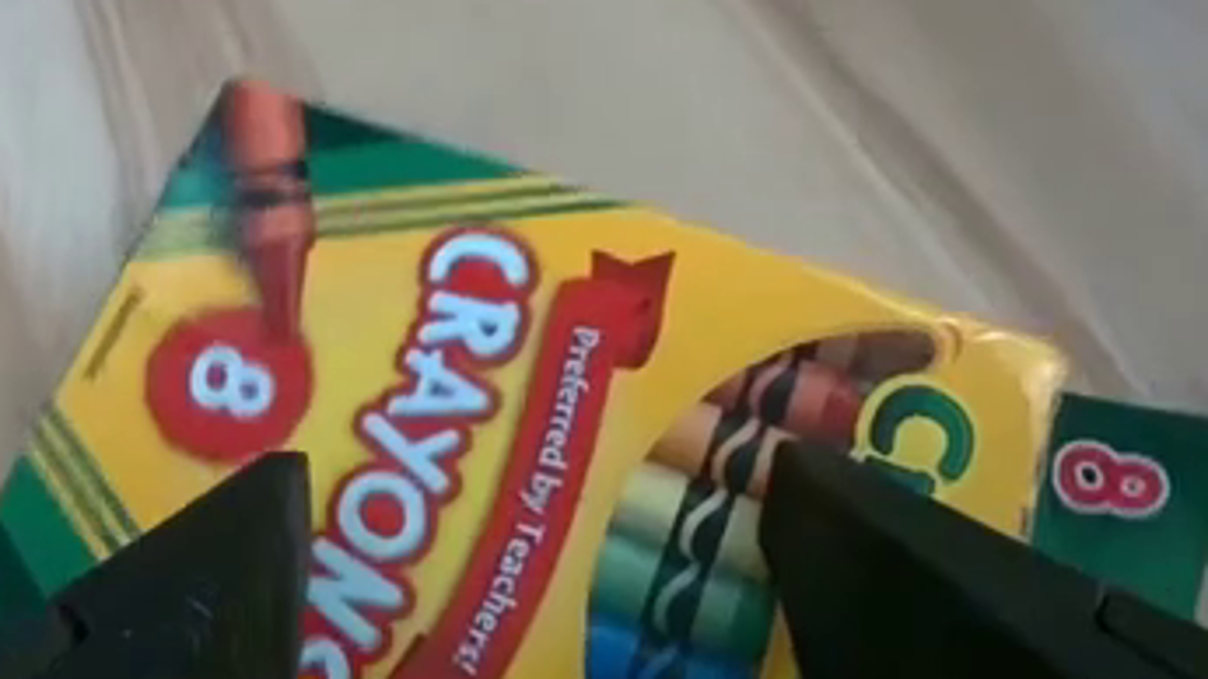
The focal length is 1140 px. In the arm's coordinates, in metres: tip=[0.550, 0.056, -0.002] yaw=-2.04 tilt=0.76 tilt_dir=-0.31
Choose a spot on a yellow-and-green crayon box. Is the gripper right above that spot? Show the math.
Yellow-and-green crayon box: at (502, 537)
Spot straight below the gripper: (571, 510)
Gap right in the image: about -0.006 m
Gap up in the image: about -0.004 m
Image right, in the arm's axes = (cos(yaw), sin(yaw)) = (cos(-2.04), sin(-2.04)) = (-0.452, -0.892)
Image up, in the arm's axes = (-sin(yaw), cos(yaw)) = (0.892, -0.452)
Move = gap right * image right + gap up * image up = -0.006 * (-0.452, -0.892) + (-0.004) * (0.892, -0.452) = (-0.001, 0.007) m
Target = tip + move = (0.550, 0.056) + (-0.001, 0.007) = (0.549, 0.063) m
Distance to move = sqrt((-0.001)^2 + 0.007^2) = 0.007 m
Lined up (within 0.02 m)? 0.007 < 0.02, so yes
